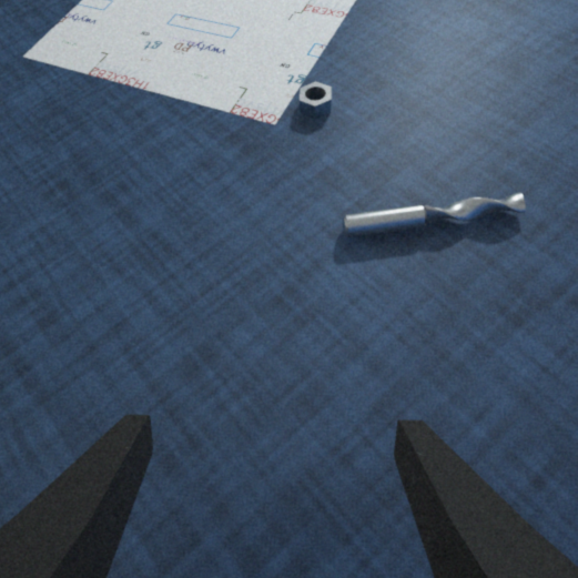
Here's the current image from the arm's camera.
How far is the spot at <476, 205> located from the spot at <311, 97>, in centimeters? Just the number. 12.7
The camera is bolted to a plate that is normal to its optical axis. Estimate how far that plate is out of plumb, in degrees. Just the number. 60
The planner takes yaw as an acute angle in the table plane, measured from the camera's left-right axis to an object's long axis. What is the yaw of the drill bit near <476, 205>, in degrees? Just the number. 7
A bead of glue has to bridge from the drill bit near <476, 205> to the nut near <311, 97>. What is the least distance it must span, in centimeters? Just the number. 8.3
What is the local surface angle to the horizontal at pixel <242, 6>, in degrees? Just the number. 0
